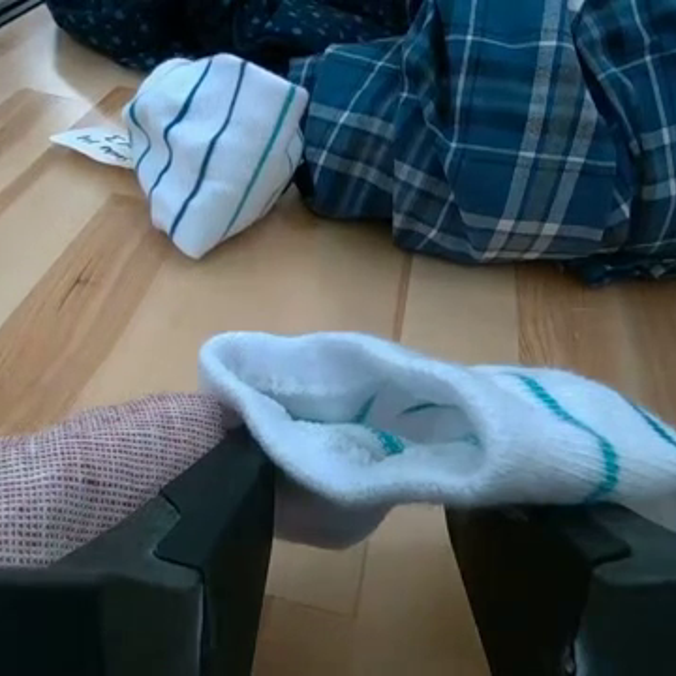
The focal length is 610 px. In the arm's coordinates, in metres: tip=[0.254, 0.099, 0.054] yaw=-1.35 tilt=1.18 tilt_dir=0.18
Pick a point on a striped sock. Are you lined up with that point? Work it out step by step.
Striped sock: at (476, 432)
Spot straight below the gripper: (353, 445)
Offset right in the picture ≈ 0.009 m
Offset up in the picture ≈ -0.021 m (measured in the arm's xy plane; from this camera angle, the point appears above the landing spot)
Picture right, in the arm's axes = (cos(yaw), sin(yaw)) = (cos(-1.35), sin(-1.35)) = (0.219, -0.976)
Picture up, in the arm's axes = (-sin(yaw), cos(yaw)) = (0.976, 0.219)
Move = offset right × picture right + offset up × picture up = 0.009 × (0.219, -0.976) + (-0.021) × (0.976, 0.219) = (-0.019, -0.013) m
Target = tip + move = (0.254, 0.099) + (-0.019, -0.013) = (0.235, 0.086) m
Length of the move = √((-0.019)² + (-0.013)²) = 0.023 m
Lined up (within 0.02 m)? 0.023 ≥ 0.02, so no
